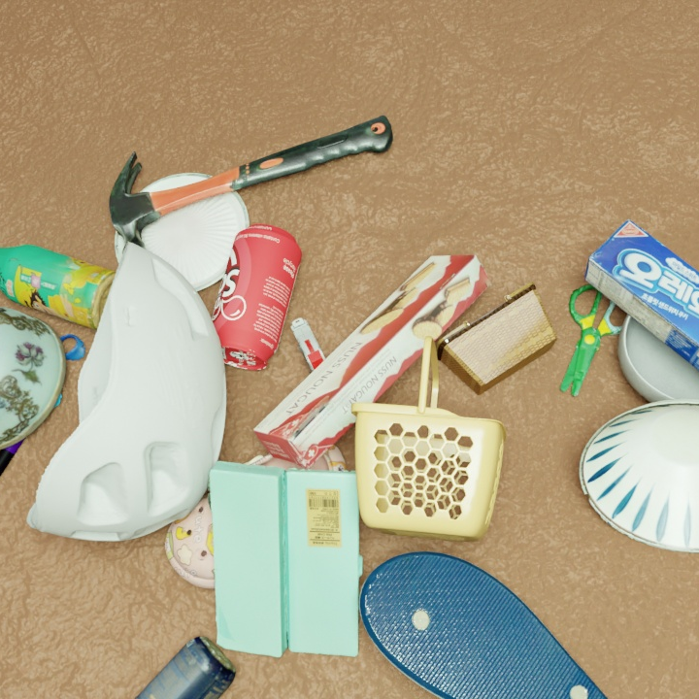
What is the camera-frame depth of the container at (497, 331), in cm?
88.6
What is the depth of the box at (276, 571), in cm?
80.7
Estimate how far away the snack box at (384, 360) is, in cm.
86.1
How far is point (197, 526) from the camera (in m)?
0.814
